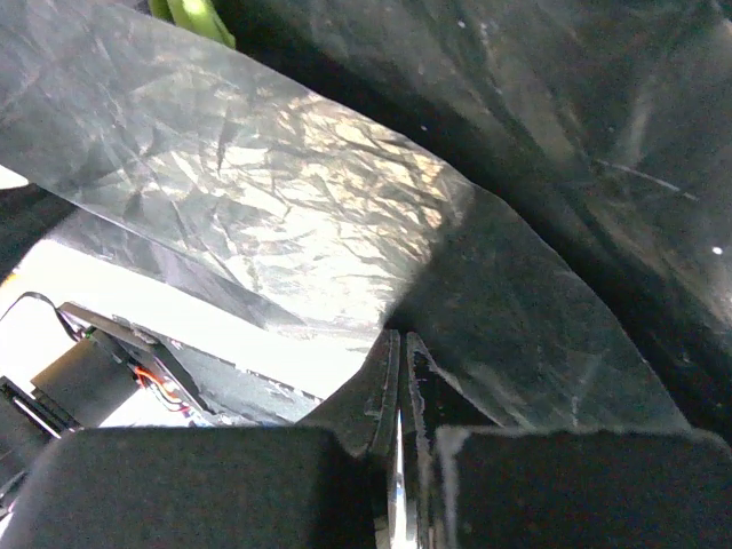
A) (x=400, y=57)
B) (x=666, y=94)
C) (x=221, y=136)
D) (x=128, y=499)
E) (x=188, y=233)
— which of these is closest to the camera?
(x=128, y=499)

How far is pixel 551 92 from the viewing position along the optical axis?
0.073 m

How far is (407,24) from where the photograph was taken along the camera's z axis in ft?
0.265

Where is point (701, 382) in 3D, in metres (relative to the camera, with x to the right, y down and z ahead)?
(0.065, 0.021, 0.090)

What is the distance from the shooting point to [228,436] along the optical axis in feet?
0.111

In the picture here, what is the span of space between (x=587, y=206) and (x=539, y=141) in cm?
1.4

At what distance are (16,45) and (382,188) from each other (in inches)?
4.08

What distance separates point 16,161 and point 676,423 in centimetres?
19.9

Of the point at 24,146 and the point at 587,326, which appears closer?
the point at 587,326

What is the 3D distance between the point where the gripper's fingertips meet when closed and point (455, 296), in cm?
3.9

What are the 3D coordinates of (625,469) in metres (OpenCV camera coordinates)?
(0.017, 0.013, 0.031)

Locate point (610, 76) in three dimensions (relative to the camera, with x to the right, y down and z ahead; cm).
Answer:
(3.4, -2.8, 6.6)

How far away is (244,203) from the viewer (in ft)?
0.411

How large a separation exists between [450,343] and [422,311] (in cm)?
1.2

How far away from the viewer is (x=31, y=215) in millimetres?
180

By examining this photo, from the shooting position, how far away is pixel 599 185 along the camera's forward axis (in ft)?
0.254

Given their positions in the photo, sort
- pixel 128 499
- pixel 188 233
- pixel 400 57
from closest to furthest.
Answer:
pixel 128 499 → pixel 400 57 → pixel 188 233

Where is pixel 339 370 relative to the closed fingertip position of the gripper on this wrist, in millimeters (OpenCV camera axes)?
(-21, 17, 45)

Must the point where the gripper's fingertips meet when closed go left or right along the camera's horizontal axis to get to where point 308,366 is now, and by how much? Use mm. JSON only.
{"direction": "left", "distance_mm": 35}

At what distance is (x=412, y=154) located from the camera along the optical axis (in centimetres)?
9.3

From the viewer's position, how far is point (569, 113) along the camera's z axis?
73 millimetres

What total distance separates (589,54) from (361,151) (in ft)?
0.149

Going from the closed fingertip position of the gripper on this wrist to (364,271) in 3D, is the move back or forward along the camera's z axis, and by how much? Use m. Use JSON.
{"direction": "back", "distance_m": 0.025}

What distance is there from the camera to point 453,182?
9.2 centimetres

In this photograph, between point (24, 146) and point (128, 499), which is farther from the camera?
point (24, 146)

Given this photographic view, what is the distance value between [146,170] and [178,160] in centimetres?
1.5
